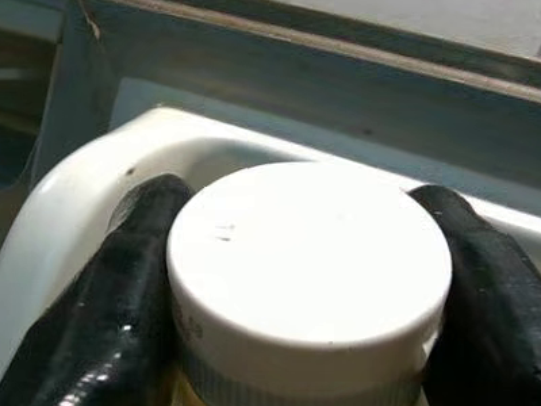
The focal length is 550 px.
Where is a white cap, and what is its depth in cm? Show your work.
Position in the image: (311, 271)
Endpoints: (173, 301), (444, 301)
Apparent size = 444 - 173 = 271 px
True size ~ 3.3 cm
Depth = focal length * true size / apparent size = 550 * 3.3 / 271 = 6.7 cm
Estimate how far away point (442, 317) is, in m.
0.07
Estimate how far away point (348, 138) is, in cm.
16.7
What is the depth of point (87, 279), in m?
0.07
